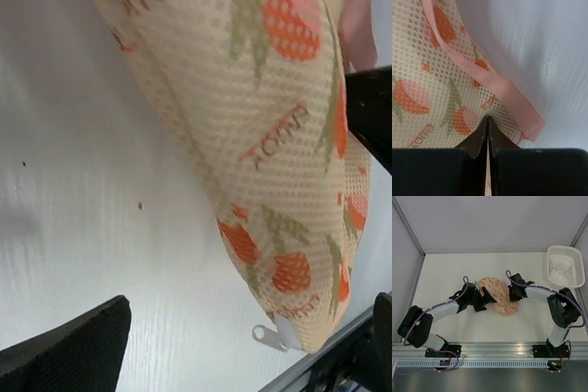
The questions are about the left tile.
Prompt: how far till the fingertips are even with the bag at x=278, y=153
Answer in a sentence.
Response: The axial distance from the jaws to the bag at x=278, y=153 is 0.8 in.

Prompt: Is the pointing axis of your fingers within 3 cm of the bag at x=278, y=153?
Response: no

